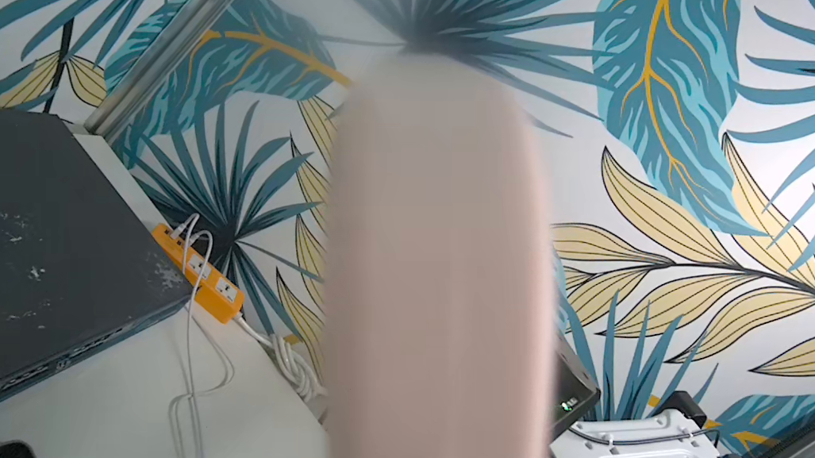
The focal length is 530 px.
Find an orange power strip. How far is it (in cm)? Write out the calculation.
Location: (218, 294)
Endpoints: (158, 242), (238, 314)
Apparent span = sqrt((238 - 158)**2 + (314 - 242)**2) = 108 px
Physical span ~ 14.6 cm
Depth = focal length * physical span / apparent span = 530 * 14.6 / 108 = 71.6 cm
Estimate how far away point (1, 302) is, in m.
0.468
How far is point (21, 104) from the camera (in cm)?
71.6
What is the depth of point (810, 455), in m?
0.731
